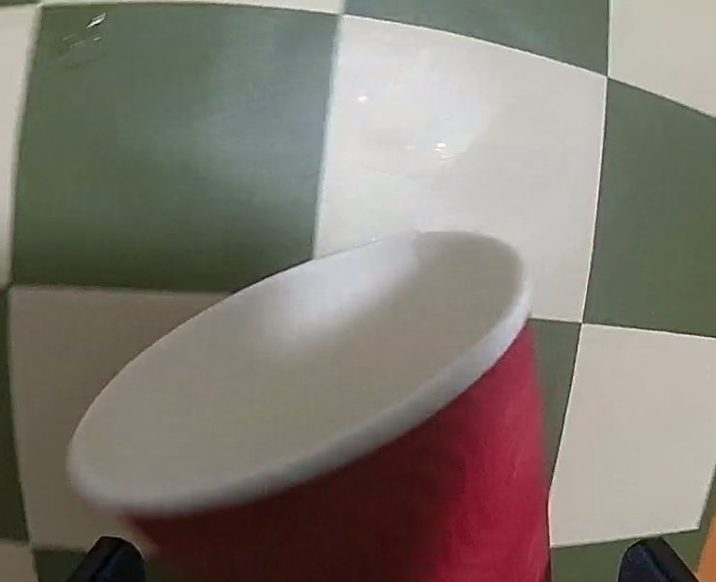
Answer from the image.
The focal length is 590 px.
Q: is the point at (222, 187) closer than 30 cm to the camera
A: yep
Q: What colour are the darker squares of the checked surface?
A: Green
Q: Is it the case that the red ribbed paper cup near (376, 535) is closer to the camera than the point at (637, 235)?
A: yep
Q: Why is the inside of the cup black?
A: The inside of the cup is not black; it is white.
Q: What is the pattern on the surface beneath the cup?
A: A checkered pattern
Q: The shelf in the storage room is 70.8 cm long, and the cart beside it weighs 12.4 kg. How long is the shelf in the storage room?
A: The shelf in the storage room is 70.8 cm long.
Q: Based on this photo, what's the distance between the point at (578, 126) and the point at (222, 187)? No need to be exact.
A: 10 cm
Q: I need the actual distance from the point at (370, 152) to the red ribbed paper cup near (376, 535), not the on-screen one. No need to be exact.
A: 10 cm
